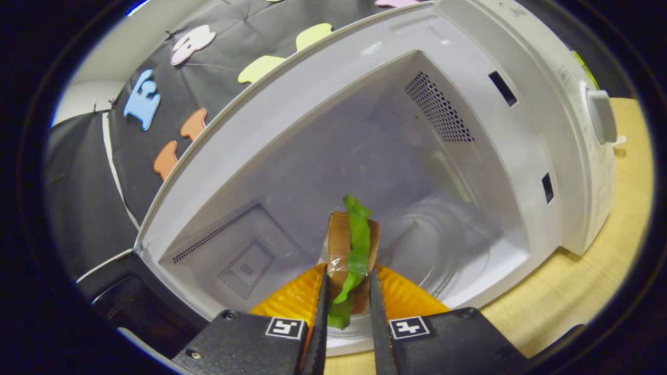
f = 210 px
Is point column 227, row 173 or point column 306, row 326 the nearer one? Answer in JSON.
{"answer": "point column 306, row 326"}
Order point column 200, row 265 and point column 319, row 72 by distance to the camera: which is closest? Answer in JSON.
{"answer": "point column 319, row 72"}
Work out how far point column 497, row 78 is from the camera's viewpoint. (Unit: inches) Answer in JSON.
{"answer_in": 2.7}
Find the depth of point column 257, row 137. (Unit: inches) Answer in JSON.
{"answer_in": 3.4}
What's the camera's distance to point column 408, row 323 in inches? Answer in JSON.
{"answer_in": 2.4}
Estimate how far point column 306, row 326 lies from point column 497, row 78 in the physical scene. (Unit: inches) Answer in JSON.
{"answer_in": 6.6}
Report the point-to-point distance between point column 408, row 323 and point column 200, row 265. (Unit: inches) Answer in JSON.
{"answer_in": 8.6}
